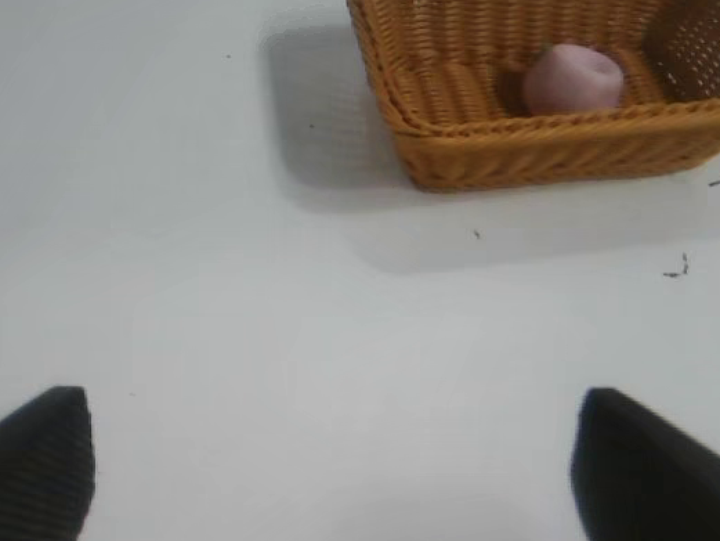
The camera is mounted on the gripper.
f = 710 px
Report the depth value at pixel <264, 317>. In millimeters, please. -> The camera is 384 mm from pixel <264, 317>.
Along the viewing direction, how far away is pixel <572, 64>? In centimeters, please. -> I'd estimate 44 cm.
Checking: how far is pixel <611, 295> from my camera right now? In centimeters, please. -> It's roughly 40 cm from the lens.
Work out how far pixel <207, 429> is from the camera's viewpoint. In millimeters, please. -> Roughly 345 mm.
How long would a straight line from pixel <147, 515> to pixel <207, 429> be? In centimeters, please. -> Approximately 5 cm.
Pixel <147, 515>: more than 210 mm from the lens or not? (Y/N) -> Y.
